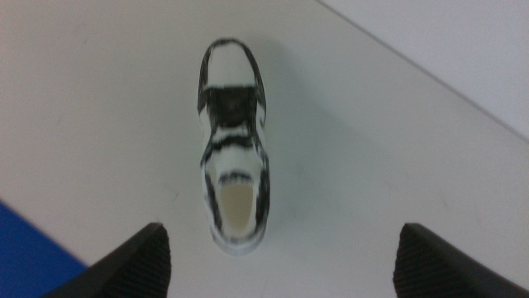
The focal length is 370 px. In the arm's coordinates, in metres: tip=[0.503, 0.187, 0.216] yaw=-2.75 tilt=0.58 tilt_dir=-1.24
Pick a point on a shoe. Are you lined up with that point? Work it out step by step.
Shoe: pixel (232, 103)
Where the gripper would land: (262, 239)
Error right in the picture ≈ -0.026 m
Error up in the picture ≈ 0.093 m
Picture right, in the arm's axes = (cos(yaw), sin(yaw)) = (cos(-2.75), sin(-2.75)) = (-0.924, -0.382)
Picture up, in the arm's axes = (-sin(yaw), cos(yaw)) = (0.382, -0.924)
Move = error right · picture right + error up · picture up = -0.026 · (-0.924, -0.382) + 0.093 · (0.382, -0.924) = (0.060, -0.076) m
Target = tip + move = (0.503, 0.187) + (0.060, -0.076) = (0.563, 0.111) m
Distance to move = √(0.060² + (-0.076)²) = 0.097 m
Lined up (within 0.02 m)? 0.097 ≥ 0.02, so no
